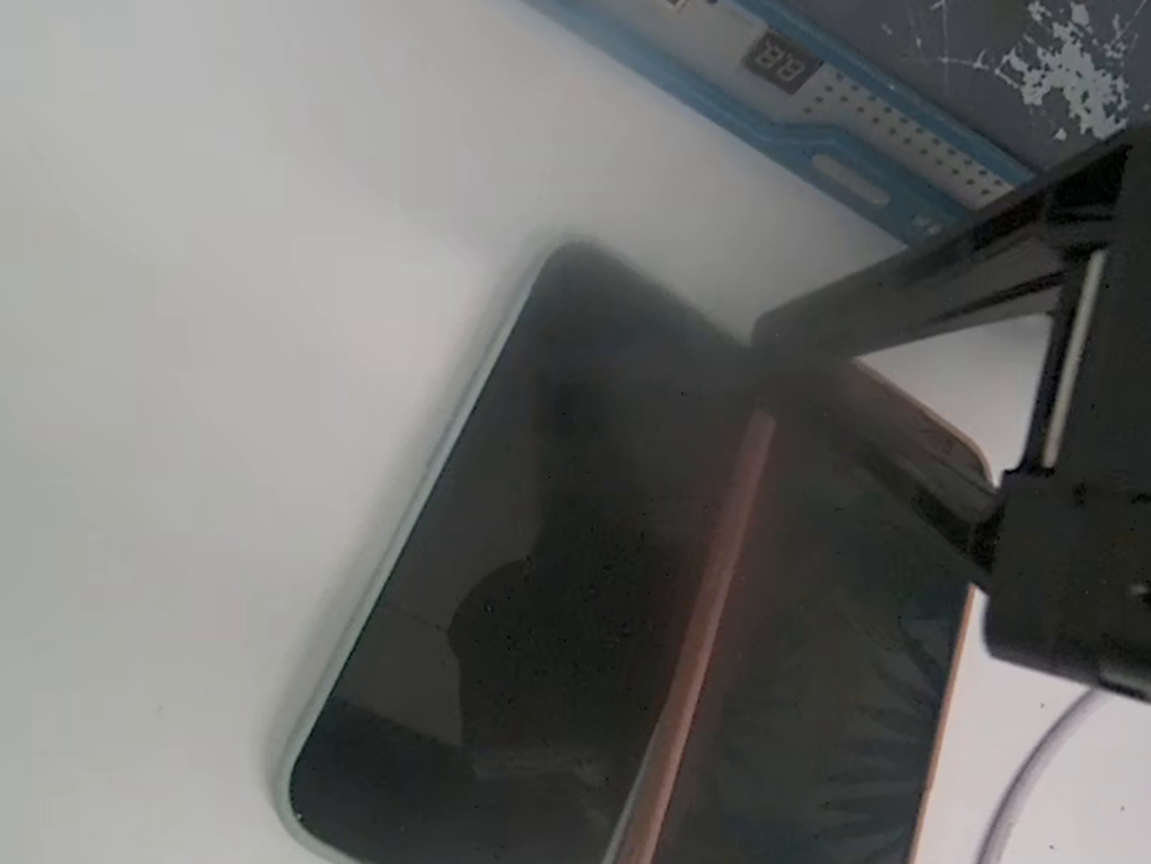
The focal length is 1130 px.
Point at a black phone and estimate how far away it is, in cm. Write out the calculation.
Location: (479, 728)
Opposite edges: (408, 524), (674, 657)
Span in pixels = √((674 - 408)² + (657 - 524)²) = 297 px
Real span ≈ 6.7 cm
Distance = focal length · real span / span in pixels = 1130 · 6.7 / 297 = 25.5 cm
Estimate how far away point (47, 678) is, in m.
0.22
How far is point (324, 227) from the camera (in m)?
0.26
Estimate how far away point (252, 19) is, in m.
0.27
